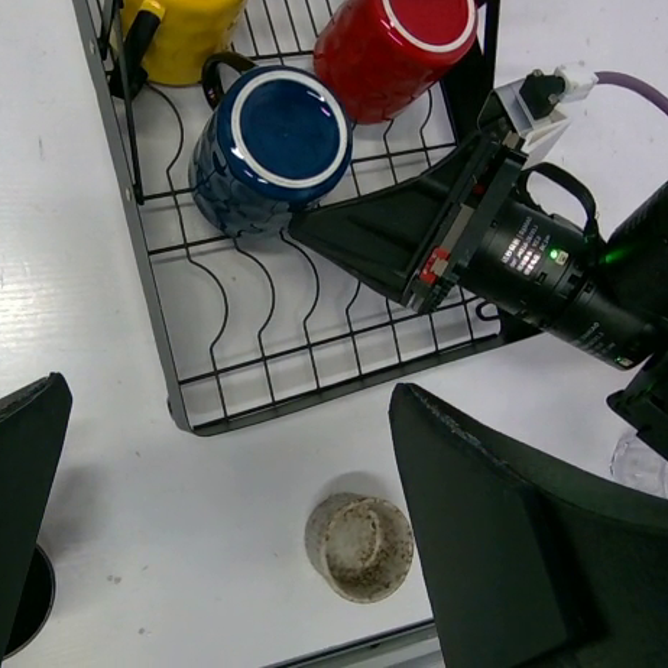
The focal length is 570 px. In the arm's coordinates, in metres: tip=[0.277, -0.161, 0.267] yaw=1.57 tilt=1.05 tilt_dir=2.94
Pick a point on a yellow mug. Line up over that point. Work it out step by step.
Yellow mug: at (181, 3)
Where the gripper would land: (124, 395)
Gap right in the image ≈ 0.010 m
Gap up in the image ≈ 0.217 m
Image right, in the arm's axes = (cos(yaw), sin(yaw)) = (cos(1.57), sin(1.57)) = (0.001, 1.000)
Image up, in the arm's axes = (-sin(yaw), cos(yaw)) = (-1.000, 0.001)
Move = gap right * image right + gap up * image up = 0.010 * (0.001, 1.000) + 0.217 * (-1.000, 0.001) = (-0.217, 0.010) m
New position = tip + move = (0.277, -0.161) + (-0.217, 0.010) = (0.060, -0.151) m
Distance to move = sqrt((-0.217)^2 + 0.010^2) = 0.217 m
Lined up already (within 0.02 m)? 0.217 >= 0.02, so no
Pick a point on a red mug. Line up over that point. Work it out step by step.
Red mug: at (398, 25)
Where the gripper would land: (124, 395)
Gap right in the image ≈ 0.146 m
Gap up in the image ≈ 0.232 m
Image right, in the arm's axes = (cos(yaw), sin(yaw)) = (cos(1.57), sin(1.57)) = (0.001, 1.000)
Image up, in the arm's axes = (-sin(yaw), cos(yaw)) = (-1.000, 0.001)
Move = gap right * image right + gap up * image up = 0.146 * (0.001, 1.000) + 0.232 * (-1.000, 0.001) = (-0.232, 0.146) m
New position = tip + move = (0.277, -0.161) + (-0.232, 0.146) = (0.045, -0.015) m
Distance to move = sqrt((-0.232)^2 + 0.146^2) = 0.274 m
Lined up already (within 0.02 m)? 0.274 >= 0.02, so no
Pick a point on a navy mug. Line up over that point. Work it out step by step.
Navy mug: at (272, 140)
Where the gripper would land: (124, 395)
Gap right in the image ≈ 0.066 m
Gap up in the image ≈ 0.146 m
Image right, in the arm's axes = (cos(yaw), sin(yaw)) = (cos(1.57), sin(1.57)) = (0.001, 1.000)
Image up, in the arm's axes = (-sin(yaw), cos(yaw)) = (-1.000, 0.001)
Move = gap right * image right + gap up * image up = 0.066 * (0.001, 1.000) + 0.146 * (-1.000, 0.001) = (-0.146, 0.066) m
New position = tip + move = (0.277, -0.161) + (-0.146, 0.066) = (0.131, -0.095) m
Distance to move = sqrt((-0.146)^2 + 0.066^2) = 0.160 m
Lined up already (within 0.02 m)? 0.160 >= 0.02, so no
